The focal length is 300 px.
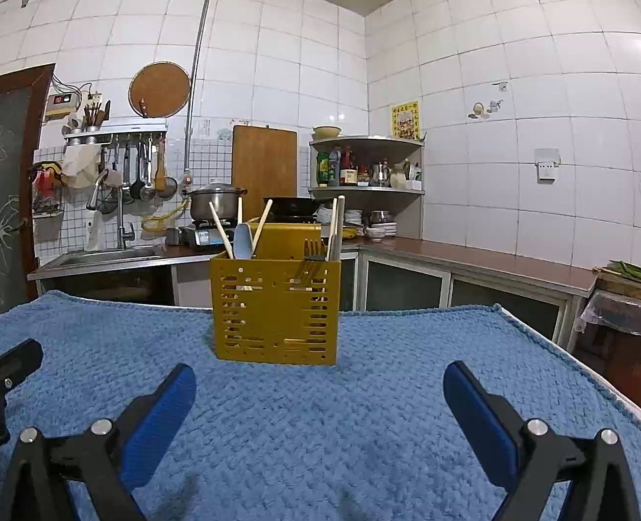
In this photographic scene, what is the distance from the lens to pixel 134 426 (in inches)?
2.39

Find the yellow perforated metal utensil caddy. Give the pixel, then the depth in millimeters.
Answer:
(274, 313), 345 millimeters

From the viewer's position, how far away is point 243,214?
1.737 metres

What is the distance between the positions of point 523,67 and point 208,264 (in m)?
1.899

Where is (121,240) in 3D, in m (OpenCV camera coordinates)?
(-1.000, -0.112, 1.279)

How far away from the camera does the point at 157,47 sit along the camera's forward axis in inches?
49.97

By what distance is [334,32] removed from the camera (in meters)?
1.912

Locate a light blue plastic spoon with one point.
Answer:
(244,243)

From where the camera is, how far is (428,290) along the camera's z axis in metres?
1.198

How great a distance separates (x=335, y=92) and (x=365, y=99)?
291 millimetres

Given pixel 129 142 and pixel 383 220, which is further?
pixel 383 220

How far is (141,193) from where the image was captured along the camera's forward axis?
4.299 ft

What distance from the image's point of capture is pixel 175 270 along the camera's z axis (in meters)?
1.070

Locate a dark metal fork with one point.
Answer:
(314, 249)

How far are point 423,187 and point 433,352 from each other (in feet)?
5.445

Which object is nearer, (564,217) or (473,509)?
(473,509)

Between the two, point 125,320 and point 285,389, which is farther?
point 125,320

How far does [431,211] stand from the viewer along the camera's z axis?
181.1 cm

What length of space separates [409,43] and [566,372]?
7.476 ft

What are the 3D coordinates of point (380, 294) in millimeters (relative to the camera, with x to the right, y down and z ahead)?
(296, 164, 1464)
